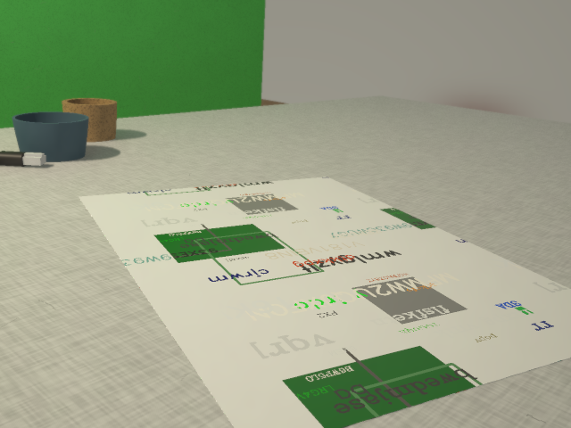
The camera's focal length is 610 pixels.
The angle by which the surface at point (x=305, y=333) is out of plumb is 90°.
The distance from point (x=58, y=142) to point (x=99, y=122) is 97 mm.
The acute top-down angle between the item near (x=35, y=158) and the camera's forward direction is 89°.
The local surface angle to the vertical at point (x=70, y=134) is 7°.
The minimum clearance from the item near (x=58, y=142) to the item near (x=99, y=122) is 33 mm.
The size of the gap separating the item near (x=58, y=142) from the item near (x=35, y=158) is 8 mm.
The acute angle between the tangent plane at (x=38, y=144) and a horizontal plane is 82°.
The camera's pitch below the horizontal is 18°.
